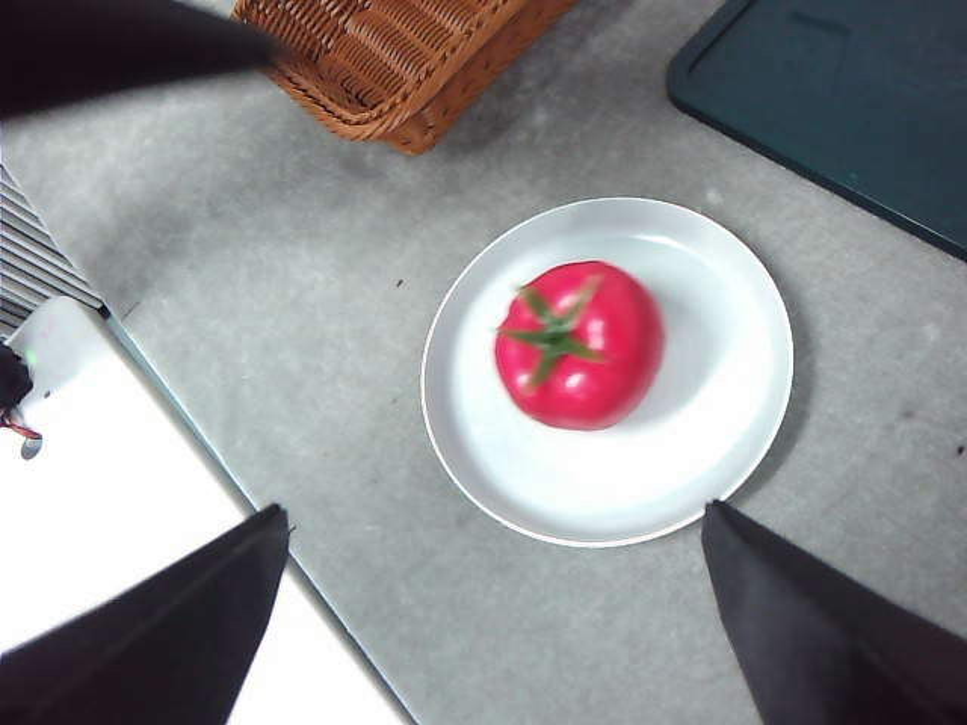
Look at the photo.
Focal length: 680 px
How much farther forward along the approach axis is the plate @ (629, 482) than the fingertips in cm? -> 18
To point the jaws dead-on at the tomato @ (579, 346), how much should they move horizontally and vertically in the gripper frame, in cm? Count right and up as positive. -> (4, -3)
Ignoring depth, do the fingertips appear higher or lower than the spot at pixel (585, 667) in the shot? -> higher
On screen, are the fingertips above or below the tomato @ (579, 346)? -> below
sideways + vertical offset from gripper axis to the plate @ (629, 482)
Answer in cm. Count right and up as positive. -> (6, -10)
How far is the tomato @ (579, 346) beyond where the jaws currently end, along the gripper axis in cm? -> 18
